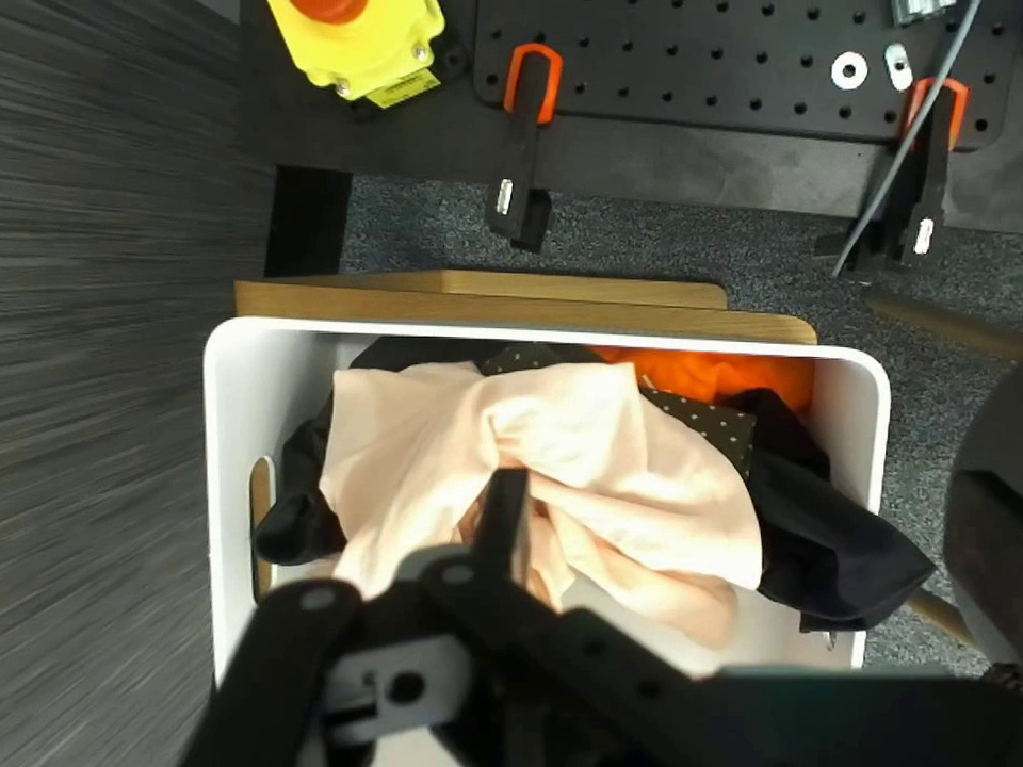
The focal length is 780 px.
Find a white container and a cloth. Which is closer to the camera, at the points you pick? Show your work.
White container: pixel (272, 358), depth ≈ 50.4 cm
Cloth: pixel (646, 520), depth ≈ 44.7 cm
Comparison: 44.7 < 50.4
Closer to the camera: cloth
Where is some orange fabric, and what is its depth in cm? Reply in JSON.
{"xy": [702, 376], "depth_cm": 52.3}
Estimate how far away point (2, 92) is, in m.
0.563
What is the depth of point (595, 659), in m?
0.089
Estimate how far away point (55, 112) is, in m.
0.613
